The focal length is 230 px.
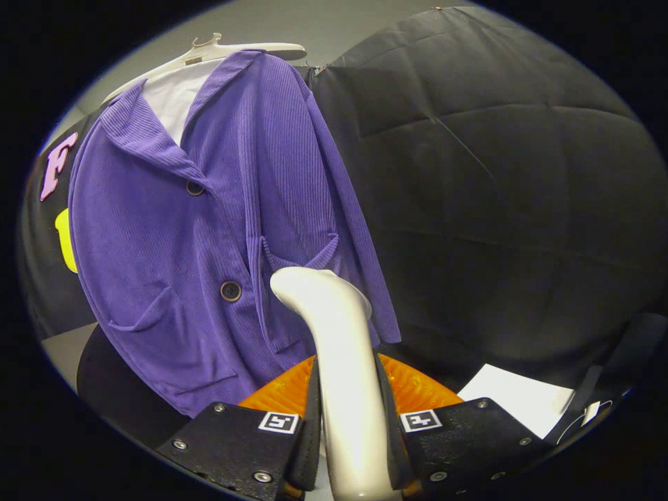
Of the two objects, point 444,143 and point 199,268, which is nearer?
point 199,268

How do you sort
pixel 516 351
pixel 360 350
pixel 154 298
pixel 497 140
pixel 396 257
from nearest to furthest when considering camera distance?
pixel 360 350 < pixel 154 298 < pixel 497 140 < pixel 516 351 < pixel 396 257

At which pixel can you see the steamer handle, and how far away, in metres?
(342, 362), 0.108 metres

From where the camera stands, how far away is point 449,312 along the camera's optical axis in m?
0.624

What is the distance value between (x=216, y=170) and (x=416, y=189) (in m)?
0.557

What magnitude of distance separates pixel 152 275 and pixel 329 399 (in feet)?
0.750

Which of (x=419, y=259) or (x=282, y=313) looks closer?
(x=282, y=313)

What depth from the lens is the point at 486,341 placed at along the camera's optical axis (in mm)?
523

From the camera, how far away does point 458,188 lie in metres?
0.498

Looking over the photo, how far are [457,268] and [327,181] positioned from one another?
1.580 feet

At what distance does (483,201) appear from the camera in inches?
17.67

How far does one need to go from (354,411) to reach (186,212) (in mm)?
241

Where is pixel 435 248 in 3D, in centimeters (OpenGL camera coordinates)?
(29.4, 0.8, -61.5)

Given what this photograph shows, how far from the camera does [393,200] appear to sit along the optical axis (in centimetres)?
71.2

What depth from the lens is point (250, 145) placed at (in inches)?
8.52

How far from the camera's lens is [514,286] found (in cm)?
42.9

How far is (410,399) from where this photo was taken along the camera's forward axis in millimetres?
76

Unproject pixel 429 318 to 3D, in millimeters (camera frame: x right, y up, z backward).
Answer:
(328, -267, -705)
